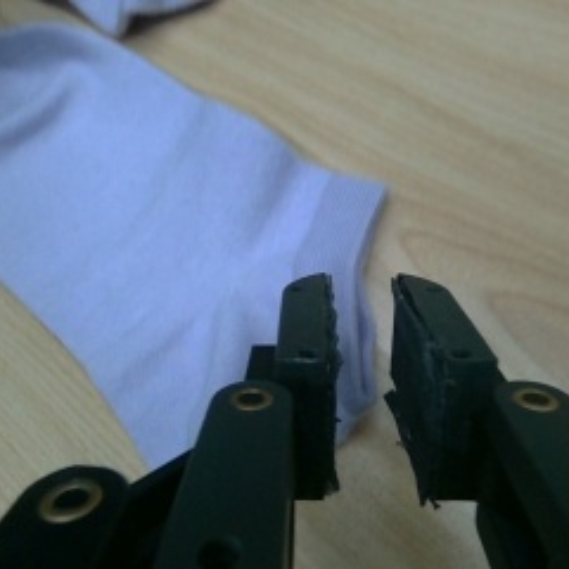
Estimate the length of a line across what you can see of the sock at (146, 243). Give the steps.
Actual span ≈ 8.9 cm
Edges: (82, 363), (221, 104)
Span in the image = sqrt((221 - 82)^2 + (363 - 104)^2) = 294 px
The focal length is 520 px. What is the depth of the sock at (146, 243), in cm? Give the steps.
Distance from the camera = focal length * actual span / span in the image = 520 * 8.9 / 294 = 15.7 cm
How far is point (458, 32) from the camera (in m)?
0.174
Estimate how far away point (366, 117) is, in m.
0.162
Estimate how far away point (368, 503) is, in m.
0.114
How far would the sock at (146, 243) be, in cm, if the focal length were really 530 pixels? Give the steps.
Distance from the camera = focal length * actual span / span in the image = 530 * 8.9 / 294 = 16.0 cm
